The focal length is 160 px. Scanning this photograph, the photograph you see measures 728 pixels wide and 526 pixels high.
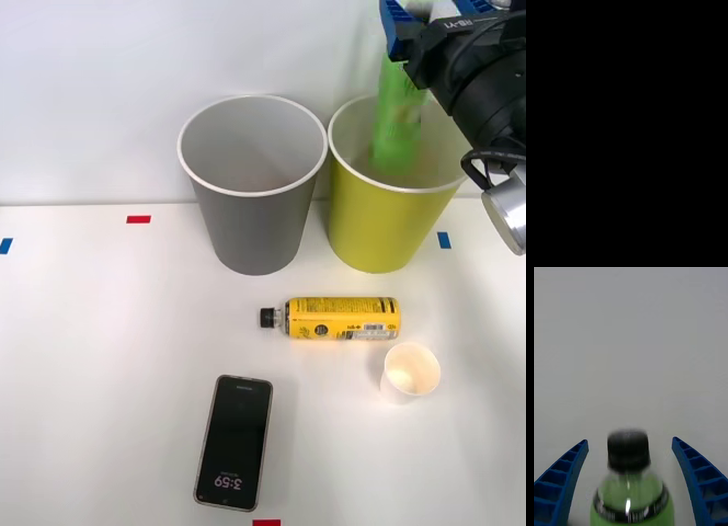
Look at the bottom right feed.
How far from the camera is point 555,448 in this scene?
235mm

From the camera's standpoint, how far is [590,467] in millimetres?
231

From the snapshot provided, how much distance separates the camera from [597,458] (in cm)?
22.8

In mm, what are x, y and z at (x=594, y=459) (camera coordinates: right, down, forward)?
(-53, 91, 229)

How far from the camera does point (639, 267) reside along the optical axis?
182 mm

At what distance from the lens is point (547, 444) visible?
0.776ft

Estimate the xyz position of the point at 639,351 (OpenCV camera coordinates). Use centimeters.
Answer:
(1.1, -5.5, 19.3)

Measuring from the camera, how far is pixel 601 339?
0.202 m

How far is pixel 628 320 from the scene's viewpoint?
0.192m

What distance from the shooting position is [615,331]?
196mm

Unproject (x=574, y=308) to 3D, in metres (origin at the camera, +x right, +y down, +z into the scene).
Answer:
(-0.073, -0.116, 0.205)

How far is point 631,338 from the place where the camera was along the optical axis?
0.631 ft
